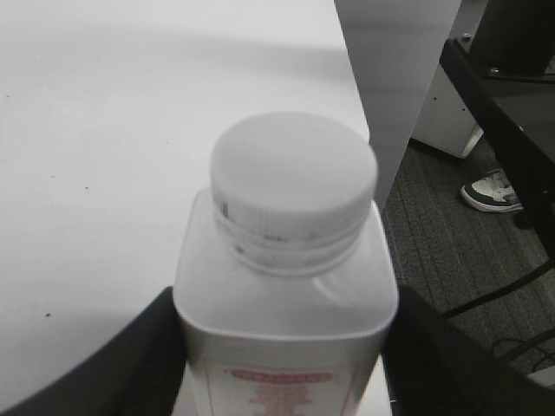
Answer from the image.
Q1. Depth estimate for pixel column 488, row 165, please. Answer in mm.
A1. 1362 mm

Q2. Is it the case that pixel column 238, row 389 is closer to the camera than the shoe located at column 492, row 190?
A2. Yes

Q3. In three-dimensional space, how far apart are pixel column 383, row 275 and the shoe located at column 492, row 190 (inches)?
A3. 49.8 in

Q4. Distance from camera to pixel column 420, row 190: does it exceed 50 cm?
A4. Yes

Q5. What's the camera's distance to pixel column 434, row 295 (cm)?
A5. 99.8 cm

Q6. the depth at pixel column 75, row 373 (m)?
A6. 0.079 m

